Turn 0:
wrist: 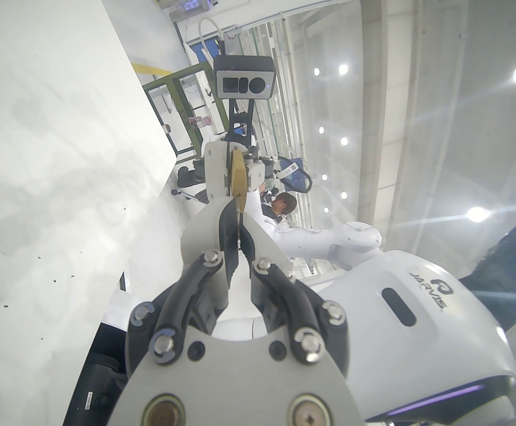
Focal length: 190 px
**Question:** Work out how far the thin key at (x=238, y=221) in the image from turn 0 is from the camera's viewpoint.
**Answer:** around 5.0 inches

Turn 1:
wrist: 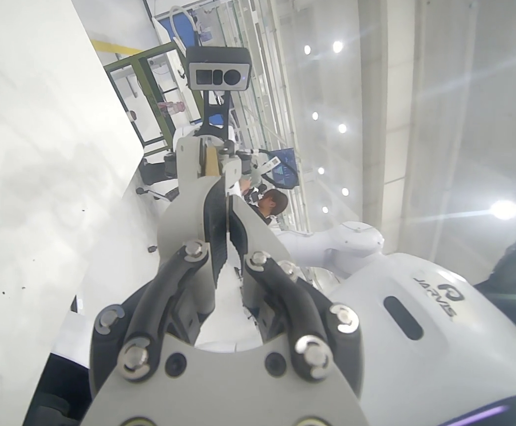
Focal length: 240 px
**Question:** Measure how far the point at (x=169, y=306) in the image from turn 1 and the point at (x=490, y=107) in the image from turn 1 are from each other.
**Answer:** around 145.6 inches

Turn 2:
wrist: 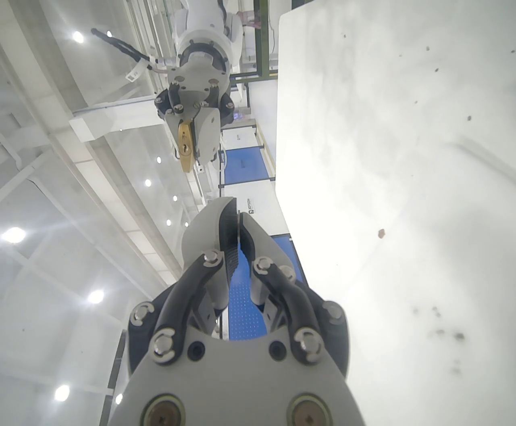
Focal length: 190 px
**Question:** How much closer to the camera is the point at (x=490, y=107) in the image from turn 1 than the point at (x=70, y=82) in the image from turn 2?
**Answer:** 23.8 inches

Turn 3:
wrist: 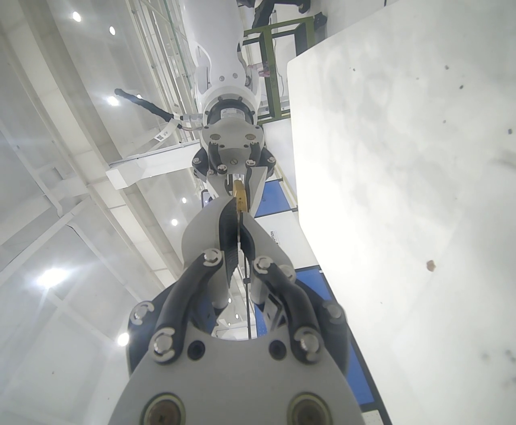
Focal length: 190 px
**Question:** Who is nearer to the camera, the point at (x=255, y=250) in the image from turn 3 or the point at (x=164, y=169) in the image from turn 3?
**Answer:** the point at (x=255, y=250) in the image from turn 3

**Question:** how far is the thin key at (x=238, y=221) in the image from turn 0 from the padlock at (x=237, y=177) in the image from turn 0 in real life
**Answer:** around 1.5 inches

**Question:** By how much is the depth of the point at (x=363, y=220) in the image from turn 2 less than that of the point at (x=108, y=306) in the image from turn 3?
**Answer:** 116.5 inches

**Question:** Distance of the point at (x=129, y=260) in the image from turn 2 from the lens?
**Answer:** around 163.7 inches

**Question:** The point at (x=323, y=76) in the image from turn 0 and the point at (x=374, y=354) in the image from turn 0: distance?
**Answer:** around 205.8 inches

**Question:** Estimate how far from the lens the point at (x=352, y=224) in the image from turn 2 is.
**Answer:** around 11.5 inches

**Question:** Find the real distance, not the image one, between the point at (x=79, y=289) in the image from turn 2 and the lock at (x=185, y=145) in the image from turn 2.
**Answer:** around 160.6 inches

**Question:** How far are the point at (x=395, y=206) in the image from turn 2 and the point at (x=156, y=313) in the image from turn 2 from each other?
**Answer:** around 9.5 inches

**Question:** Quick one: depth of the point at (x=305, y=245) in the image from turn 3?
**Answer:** around 119.2 inches

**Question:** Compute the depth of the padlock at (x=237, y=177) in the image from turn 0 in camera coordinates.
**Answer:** around 5.8 inches

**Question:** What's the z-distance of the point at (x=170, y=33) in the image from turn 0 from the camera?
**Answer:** around 160.1 inches

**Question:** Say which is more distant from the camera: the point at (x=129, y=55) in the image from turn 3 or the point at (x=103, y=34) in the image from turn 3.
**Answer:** the point at (x=129, y=55) in the image from turn 3

